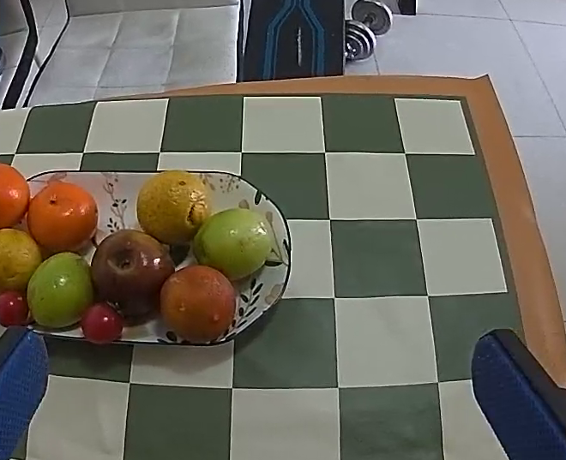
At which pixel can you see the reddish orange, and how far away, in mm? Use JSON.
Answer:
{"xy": [200, 304], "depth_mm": 350}

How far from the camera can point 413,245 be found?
0.453 m

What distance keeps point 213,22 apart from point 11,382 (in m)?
1.058

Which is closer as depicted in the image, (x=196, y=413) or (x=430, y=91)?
(x=196, y=413)

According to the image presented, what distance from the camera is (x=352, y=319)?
1.368ft

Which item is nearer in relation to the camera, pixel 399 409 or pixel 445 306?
pixel 399 409

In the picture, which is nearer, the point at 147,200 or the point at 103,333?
the point at 103,333

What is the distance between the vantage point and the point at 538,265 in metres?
0.440

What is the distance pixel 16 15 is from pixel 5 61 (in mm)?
119

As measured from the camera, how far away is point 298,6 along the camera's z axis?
1.487 m

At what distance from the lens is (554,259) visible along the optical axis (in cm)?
124.8

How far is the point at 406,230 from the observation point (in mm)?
459

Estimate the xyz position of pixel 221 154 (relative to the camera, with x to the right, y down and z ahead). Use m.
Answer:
(-0.058, -0.071, 0.497)

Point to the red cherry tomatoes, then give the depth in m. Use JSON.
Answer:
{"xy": [101, 323], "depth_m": 0.358}

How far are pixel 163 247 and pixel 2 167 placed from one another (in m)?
0.159

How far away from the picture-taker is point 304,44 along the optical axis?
4.724 feet

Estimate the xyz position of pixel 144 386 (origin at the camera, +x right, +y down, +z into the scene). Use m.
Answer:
(-0.105, 0.122, 0.385)

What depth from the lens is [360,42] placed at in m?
1.510

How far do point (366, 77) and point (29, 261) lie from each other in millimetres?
390
